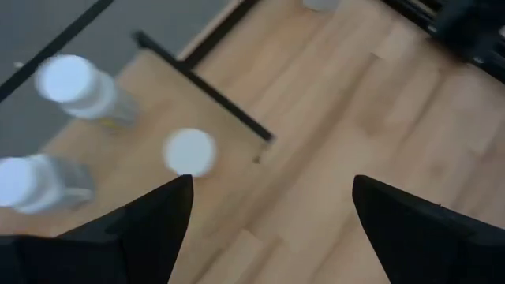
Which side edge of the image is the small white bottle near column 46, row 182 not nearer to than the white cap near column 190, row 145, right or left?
right
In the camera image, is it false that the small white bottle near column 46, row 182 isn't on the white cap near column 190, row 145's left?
yes
